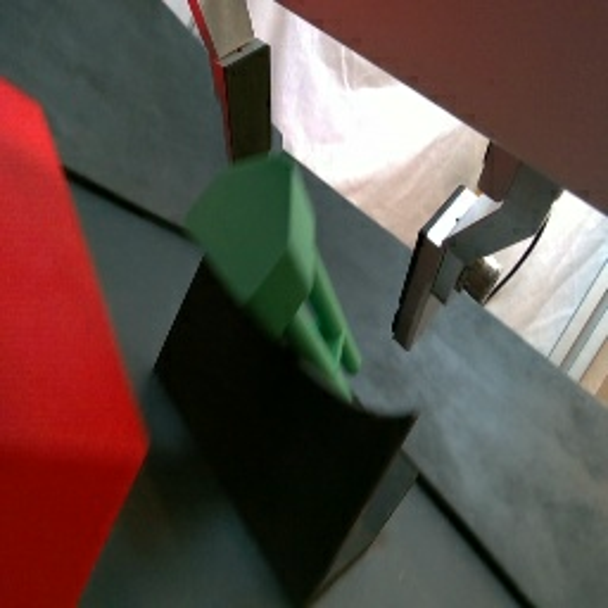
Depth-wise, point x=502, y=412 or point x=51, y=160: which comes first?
point x=51, y=160

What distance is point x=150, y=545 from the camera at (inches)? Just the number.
4.9

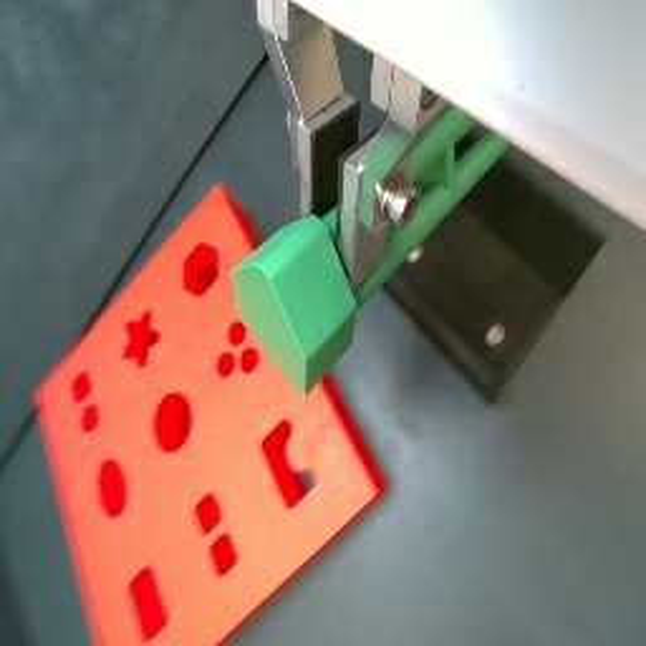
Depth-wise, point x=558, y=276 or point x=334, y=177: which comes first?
point x=334, y=177

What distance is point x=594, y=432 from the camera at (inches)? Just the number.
10.3

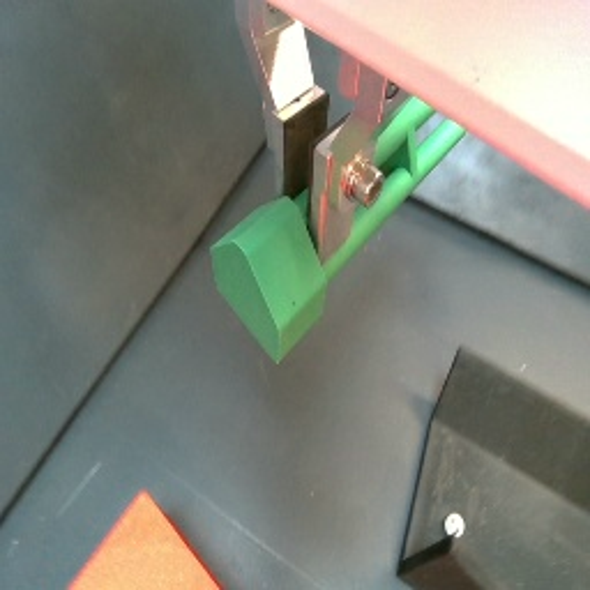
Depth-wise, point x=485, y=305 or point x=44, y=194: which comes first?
point x=44, y=194

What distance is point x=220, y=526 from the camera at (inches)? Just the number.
8.3

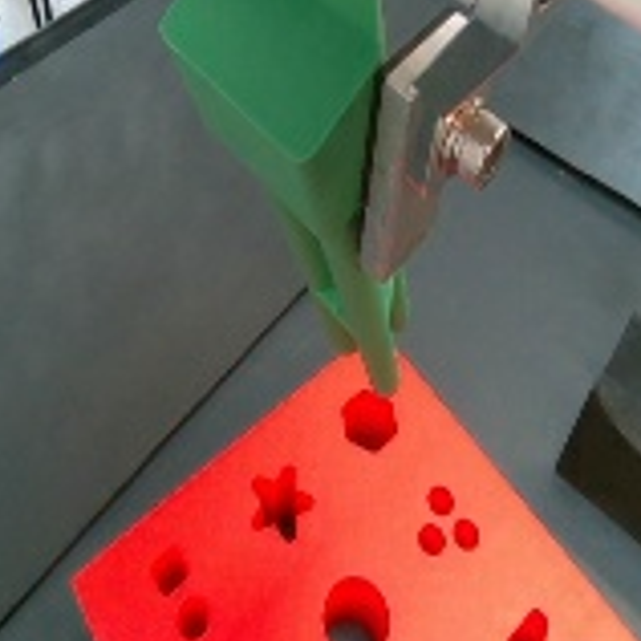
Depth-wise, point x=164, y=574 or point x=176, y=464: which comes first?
point x=164, y=574

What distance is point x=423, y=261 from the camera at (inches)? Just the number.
21.4

